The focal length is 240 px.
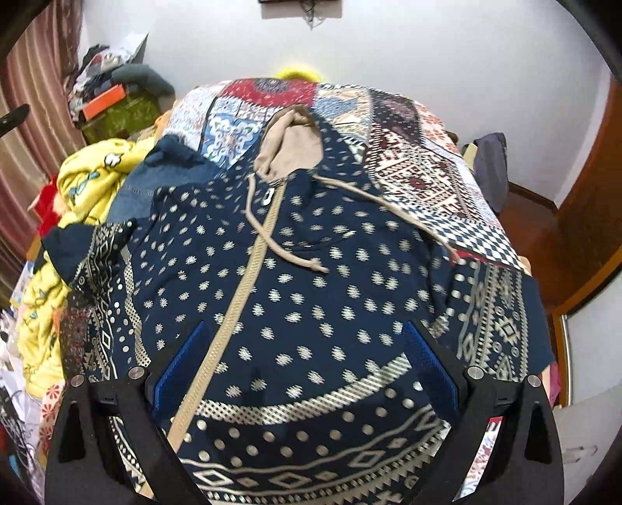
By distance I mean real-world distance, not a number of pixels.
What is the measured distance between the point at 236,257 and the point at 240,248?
0.011 m

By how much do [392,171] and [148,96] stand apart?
1.673 meters

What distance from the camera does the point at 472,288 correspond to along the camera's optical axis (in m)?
0.202

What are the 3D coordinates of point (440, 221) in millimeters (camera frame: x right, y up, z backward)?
(200, 51, -305)

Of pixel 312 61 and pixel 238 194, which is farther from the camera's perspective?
pixel 312 61

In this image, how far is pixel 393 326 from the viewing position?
204 millimetres

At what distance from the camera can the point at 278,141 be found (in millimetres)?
361

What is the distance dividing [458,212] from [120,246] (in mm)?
550

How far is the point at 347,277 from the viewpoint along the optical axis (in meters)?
0.223

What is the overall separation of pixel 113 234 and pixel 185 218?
0.456ft

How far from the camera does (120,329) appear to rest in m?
0.219

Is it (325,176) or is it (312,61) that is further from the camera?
(312,61)

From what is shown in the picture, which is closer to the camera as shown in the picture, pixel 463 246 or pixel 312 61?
pixel 463 246

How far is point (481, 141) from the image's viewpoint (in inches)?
37.47

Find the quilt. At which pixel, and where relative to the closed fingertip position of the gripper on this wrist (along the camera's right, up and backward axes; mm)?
(428, 179), offset (241, 186, -272)

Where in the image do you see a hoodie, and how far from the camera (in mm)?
(311, 272), 228 mm

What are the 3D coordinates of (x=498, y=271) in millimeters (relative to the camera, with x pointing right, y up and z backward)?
(232, -18, -214)

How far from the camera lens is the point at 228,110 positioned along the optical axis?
0.460 meters

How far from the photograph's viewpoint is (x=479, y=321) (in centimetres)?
19.2
